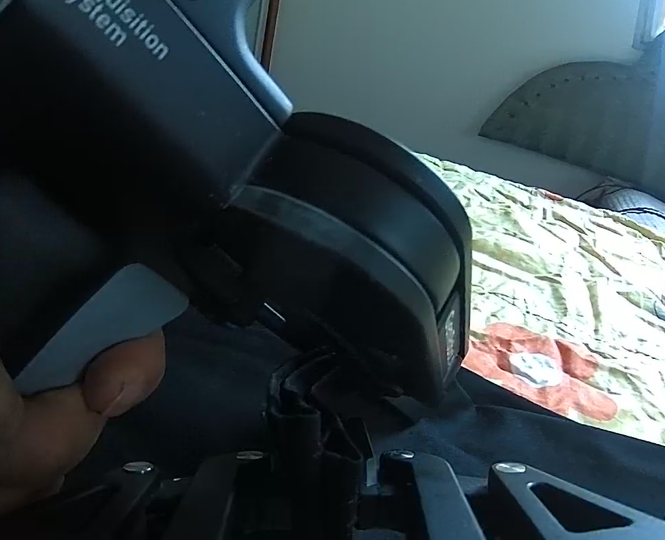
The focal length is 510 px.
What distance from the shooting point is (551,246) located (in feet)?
1.43

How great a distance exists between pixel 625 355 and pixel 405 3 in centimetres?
140.3

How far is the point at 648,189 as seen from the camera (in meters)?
1.16

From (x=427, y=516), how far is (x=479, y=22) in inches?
59.22

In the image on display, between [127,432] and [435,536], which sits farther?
[127,432]

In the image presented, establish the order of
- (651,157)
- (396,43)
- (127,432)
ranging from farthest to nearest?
(396,43) > (651,157) > (127,432)

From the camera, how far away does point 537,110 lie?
1283mm

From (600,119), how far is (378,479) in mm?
1396

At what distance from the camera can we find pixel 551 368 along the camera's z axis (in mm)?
253

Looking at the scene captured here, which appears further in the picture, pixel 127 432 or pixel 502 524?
pixel 127 432

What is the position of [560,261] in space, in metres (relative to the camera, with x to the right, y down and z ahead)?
(0.198, -0.011, 0.407)

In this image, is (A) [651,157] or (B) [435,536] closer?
(B) [435,536]

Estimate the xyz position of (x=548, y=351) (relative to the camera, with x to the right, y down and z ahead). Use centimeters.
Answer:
(12.5, 4.5, 26.9)

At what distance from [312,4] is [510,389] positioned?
1582 mm

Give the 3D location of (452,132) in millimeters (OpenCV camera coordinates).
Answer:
(355, -418, 1440)

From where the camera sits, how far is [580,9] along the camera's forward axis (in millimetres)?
1149

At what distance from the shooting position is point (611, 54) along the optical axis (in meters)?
1.15

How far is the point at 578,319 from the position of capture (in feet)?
1.02

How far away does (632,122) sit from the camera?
3.767 ft

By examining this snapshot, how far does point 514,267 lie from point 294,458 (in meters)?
0.32

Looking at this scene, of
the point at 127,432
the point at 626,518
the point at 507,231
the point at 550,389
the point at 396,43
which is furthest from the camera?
the point at 396,43

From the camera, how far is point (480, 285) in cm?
33.1

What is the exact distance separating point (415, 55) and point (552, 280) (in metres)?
1.24
